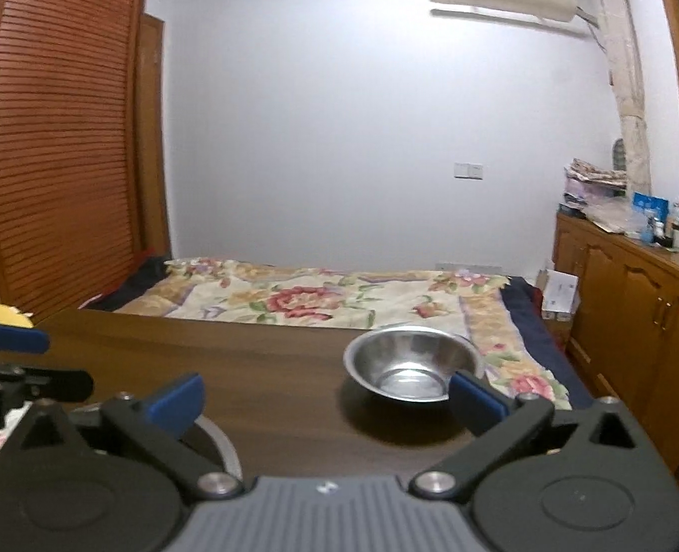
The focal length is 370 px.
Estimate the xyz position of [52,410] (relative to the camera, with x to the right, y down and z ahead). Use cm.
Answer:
(-6.9, 3.2, 6.5)

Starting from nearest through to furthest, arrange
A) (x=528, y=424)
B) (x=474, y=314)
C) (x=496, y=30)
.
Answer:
1. (x=528, y=424)
2. (x=474, y=314)
3. (x=496, y=30)

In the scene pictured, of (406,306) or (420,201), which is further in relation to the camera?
(420,201)

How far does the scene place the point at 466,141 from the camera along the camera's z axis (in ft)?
6.287

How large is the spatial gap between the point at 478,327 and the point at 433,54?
159.6cm

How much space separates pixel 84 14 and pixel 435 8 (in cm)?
180.3

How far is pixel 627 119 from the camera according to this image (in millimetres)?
1359

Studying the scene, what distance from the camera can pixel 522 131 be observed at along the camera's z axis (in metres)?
1.833

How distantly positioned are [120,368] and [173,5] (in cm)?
265.5

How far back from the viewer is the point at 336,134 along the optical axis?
6.621ft

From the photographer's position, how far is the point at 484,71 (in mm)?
1772

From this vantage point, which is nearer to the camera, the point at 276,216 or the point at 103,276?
the point at 103,276

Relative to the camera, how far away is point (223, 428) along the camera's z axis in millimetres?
289

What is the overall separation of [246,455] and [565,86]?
2.379 m

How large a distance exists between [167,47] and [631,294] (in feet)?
9.660

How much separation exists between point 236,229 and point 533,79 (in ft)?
6.713

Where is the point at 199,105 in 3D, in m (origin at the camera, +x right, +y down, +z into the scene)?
(-0.884, -1.096, 2.075)

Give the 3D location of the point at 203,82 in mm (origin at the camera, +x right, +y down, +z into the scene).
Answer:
(-853, -1236, 2029)

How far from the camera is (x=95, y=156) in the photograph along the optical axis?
3.454 ft

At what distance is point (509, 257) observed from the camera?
2059 mm

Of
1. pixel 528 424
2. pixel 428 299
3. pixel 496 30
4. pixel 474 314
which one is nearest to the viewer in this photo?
pixel 528 424

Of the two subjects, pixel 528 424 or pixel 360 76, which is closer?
pixel 528 424

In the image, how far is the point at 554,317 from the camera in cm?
167.7
